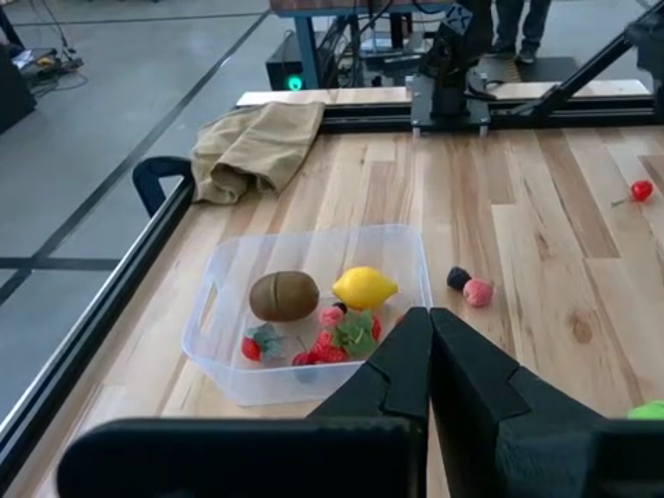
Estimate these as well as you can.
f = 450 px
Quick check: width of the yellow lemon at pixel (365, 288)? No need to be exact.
5 centimetres
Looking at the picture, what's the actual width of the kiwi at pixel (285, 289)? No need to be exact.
7 centimetres
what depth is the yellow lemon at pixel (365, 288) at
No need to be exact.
43 centimetres
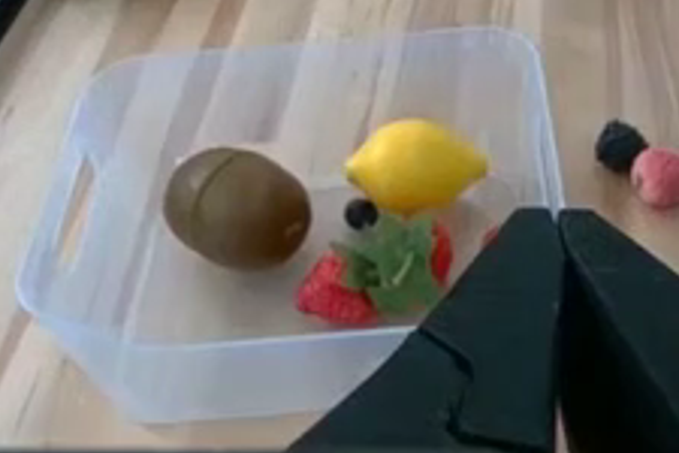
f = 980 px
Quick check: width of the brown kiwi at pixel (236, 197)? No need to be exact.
6 centimetres
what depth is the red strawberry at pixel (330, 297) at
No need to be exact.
41 centimetres
